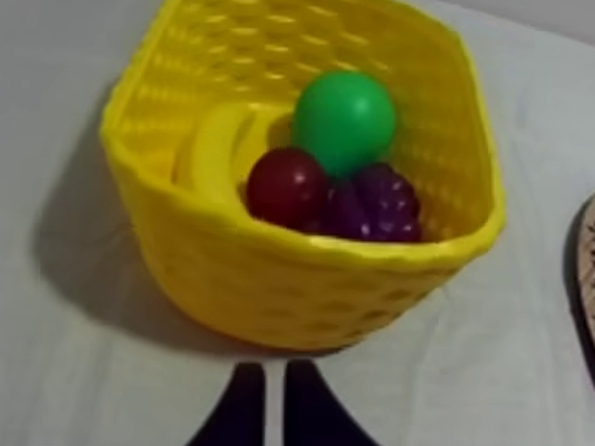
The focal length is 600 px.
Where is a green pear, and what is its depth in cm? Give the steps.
Location: (344, 118)
Endpoints: (306, 87), (385, 156)
Size in the image = sqrt((385 - 306)^2 + (156 - 87)^2) = 105 px
Physical size ≈ 6.5 cm
Depth = focal length * physical size / size in the image = 600 * 6.5 / 105 = 37.1 cm
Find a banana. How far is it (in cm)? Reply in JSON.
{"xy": [214, 147], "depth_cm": 37.9}
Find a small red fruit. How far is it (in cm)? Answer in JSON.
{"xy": [287, 186], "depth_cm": 32.6}
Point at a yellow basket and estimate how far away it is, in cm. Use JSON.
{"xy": [206, 264], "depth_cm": 24.6}
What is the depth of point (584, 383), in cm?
31.2
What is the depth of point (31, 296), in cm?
31.2
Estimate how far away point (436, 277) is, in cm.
24.3
